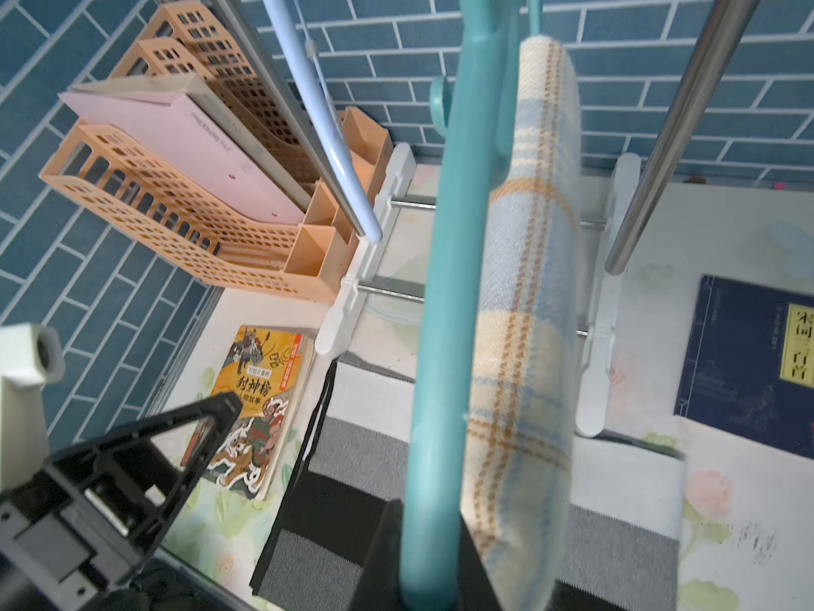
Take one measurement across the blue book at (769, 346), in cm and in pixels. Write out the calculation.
Physical size ~ 18.4 cm
Opposite edges: (752, 439), (781, 290)
Size in pixels = sqrt((781 - 752)**2 + (439 - 290)**2) = 152 px
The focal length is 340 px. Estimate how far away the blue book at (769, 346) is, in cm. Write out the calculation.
Depth = focal length * physical size / size in pixels = 340 * 18.4 / 152 = 41.2 cm
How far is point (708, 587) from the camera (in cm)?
34.6
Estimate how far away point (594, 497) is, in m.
0.40
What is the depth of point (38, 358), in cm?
18.2
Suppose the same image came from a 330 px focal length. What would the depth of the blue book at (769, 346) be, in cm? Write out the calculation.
Depth = focal length * physical size / size in pixels = 330 * 18.4 / 152 = 39.9 cm
